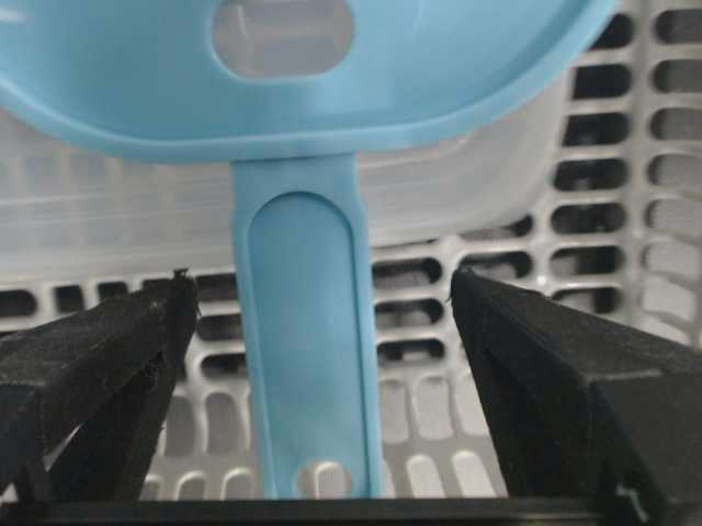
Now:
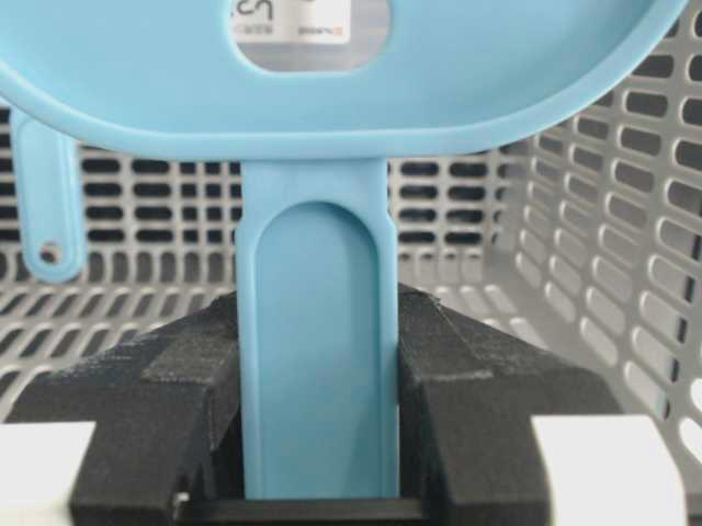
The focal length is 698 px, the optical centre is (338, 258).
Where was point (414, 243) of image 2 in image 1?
hidden
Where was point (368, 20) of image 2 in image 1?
out of view
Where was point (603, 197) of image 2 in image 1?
out of view
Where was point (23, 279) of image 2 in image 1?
out of view
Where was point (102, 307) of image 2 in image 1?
out of view
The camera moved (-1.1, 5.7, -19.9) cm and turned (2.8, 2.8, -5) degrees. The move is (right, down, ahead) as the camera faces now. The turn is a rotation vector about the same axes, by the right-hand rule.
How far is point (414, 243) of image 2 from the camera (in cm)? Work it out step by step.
Same point in image 1: hidden, so can't triangulate
Depth ≈ 43.0 cm
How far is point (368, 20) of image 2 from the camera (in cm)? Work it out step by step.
Same point in image 1: out of view, so can't triangulate
Depth ≈ 32.5 cm
